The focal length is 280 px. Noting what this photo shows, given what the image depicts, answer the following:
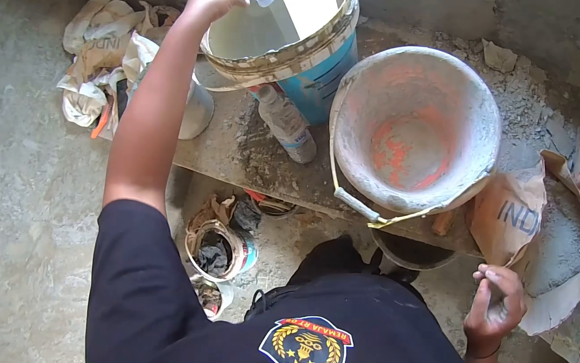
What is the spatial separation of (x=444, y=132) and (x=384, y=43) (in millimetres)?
298

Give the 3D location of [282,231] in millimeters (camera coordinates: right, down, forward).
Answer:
(-48, 288, 1576)

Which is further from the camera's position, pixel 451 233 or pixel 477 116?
pixel 451 233

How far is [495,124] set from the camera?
0.347 m

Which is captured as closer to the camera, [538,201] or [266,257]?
[538,201]

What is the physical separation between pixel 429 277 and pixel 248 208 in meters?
1.102

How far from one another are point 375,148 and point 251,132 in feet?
1.041

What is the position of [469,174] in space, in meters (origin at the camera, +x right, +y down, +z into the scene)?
(0.292, -0.013, 0.380)

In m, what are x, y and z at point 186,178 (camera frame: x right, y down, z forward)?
(-0.696, -0.024, 1.748)

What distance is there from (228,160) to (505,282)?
0.659 meters

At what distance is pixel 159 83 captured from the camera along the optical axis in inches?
11.56

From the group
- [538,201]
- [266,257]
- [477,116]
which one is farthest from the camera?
[266,257]

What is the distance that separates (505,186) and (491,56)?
34.2 cm

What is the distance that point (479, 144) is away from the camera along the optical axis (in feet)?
1.272

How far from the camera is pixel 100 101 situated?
868 mm

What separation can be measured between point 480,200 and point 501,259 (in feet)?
0.443

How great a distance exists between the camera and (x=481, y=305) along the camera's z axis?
243mm

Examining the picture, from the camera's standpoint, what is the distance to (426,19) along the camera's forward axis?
0.561m

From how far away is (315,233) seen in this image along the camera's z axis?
5.025 feet

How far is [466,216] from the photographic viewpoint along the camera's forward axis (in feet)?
1.639

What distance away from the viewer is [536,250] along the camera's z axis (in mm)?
388

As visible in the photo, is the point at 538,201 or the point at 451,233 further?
the point at 451,233

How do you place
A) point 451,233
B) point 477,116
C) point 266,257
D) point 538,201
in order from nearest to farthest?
1. point 538,201
2. point 477,116
3. point 451,233
4. point 266,257
